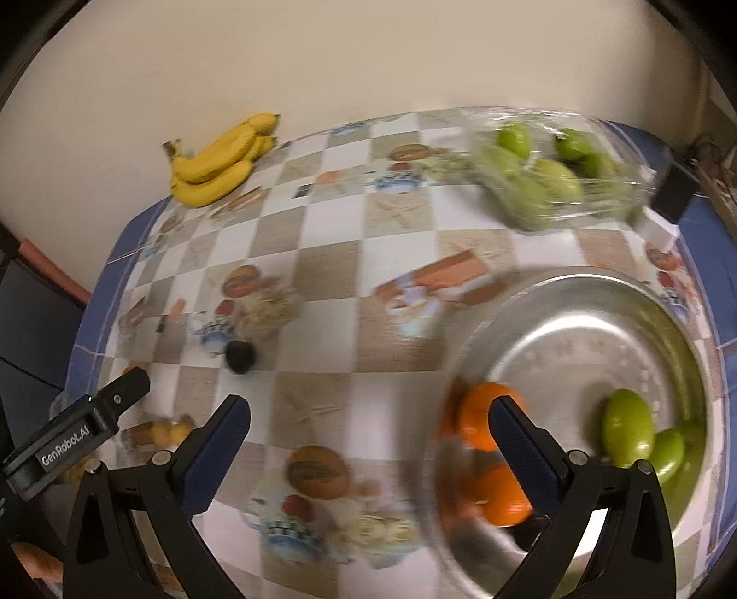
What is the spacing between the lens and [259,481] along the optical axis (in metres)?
0.181

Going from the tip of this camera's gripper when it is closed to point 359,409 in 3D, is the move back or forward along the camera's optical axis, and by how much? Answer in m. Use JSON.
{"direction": "forward", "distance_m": 0.060}

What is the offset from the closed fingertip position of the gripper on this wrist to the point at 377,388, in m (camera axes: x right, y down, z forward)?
(0.006, 0.013, 0.063)

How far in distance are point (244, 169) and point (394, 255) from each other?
0.294m

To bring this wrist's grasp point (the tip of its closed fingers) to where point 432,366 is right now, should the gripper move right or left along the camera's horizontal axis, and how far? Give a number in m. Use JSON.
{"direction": "right", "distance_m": 0.044}

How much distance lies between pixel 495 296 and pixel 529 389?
0.073m

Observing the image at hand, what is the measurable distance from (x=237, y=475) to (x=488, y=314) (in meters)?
0.223

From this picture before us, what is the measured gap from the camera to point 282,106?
342mm

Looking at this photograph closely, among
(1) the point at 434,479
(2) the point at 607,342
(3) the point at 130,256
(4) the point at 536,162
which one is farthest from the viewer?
(3) the point at 130,256

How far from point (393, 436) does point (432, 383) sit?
1.74 inches

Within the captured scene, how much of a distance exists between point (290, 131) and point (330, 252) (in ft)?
0.956

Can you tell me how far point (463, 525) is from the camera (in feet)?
0.419

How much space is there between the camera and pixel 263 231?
0.297m

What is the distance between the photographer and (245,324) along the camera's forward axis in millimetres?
248

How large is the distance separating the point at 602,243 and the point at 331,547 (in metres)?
0.331

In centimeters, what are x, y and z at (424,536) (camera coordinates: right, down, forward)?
(3.7, 14.1, 13.8)

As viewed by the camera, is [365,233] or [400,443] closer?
[400,443]

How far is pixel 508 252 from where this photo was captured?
0.208 metres

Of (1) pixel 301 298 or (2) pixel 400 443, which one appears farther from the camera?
(1) pixel 301 298

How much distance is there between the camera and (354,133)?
0.343 m

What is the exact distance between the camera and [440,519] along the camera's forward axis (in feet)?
0.397

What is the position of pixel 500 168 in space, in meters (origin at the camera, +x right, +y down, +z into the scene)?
(0.116, -0.129, 0.203)

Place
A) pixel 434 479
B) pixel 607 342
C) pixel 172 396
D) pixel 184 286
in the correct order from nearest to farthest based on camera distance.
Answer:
pixel 434 479, pixel 607 342, pixel 172 396, pixel 184 286

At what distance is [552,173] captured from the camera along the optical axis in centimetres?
18.7

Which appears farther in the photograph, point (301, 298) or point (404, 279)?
point (301, 298)

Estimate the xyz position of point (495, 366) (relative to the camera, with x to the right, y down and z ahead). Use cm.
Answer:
(8.4, 3.2, 17.0)

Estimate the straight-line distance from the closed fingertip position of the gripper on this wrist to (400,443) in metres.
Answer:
0.066
